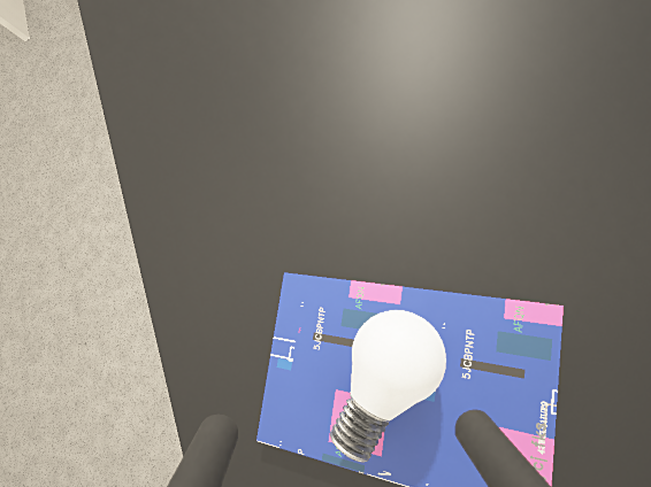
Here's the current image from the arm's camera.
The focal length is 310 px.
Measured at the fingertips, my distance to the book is 115 mm.
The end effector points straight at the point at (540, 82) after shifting 143 mm to the right and 153 mm up.
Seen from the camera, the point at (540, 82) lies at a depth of 206 mm.
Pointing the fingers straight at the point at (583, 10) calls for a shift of 171 mm to the right and 199 mm up.
